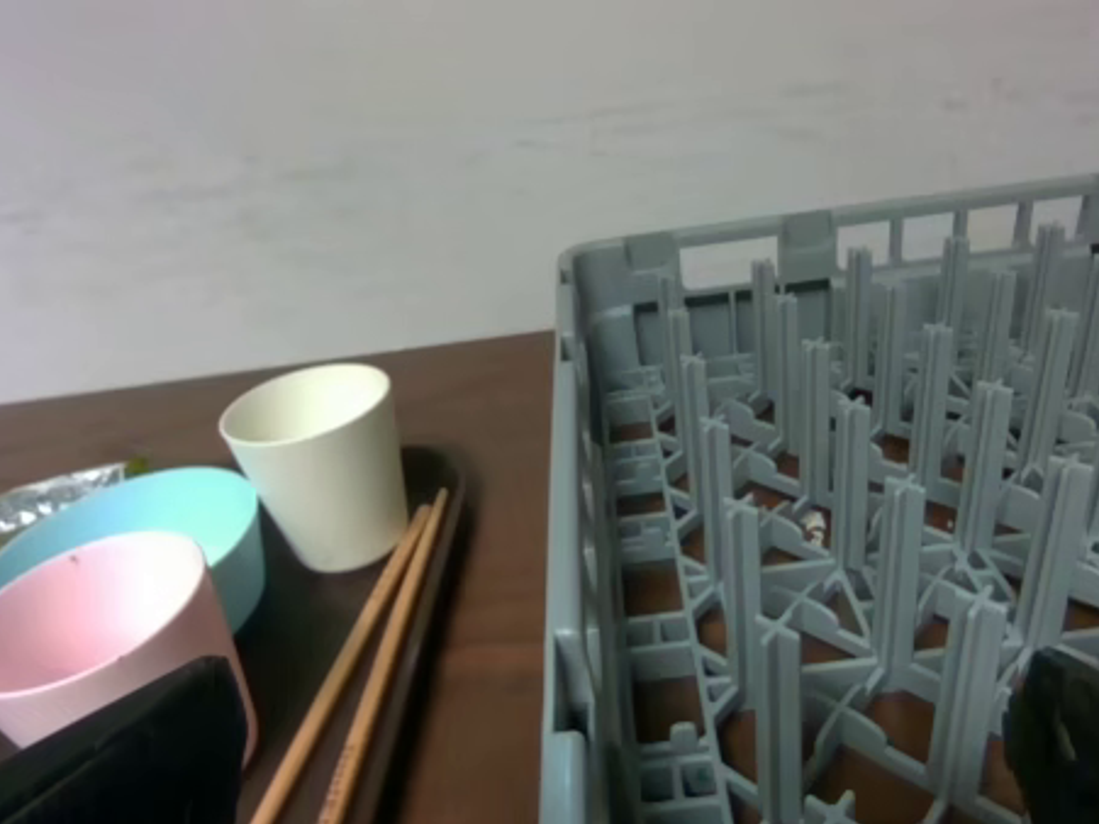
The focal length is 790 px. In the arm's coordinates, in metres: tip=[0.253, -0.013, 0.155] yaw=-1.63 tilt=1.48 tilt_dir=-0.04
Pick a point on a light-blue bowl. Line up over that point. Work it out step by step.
Light-blue bowl: pixel (196, 500)
Where the gripper would land: below the picture
Gap right in the picture: about -0.227 m
Gap up in the picture: about 0.253 m
Picture right, in the arm's axes = (cos(yaw), sin(yaw)) = (cos(-1.63), sin(-1.63)) = (-0.059, -0.998)
Picture up, in the arm's axes = (-sin(yaw), cos(yaw)) = (0.998, -0.059)
Move = gap right * picture right + gap up * picture up = -0.227 * (-0.059, -0.998) + 0.253 * (0.998, -0.059) = (0.266, 0.212) m
Goal = tip + move = (0.253, -0.013) + (0.266, 0.212) = (0.519, 0.199) m
Length of the move = sqrt(0.266^2 + 0.212^2) = 0.340 m
Lined up before the move (within 0.02 m)? 0.340 >= 0.02, so no
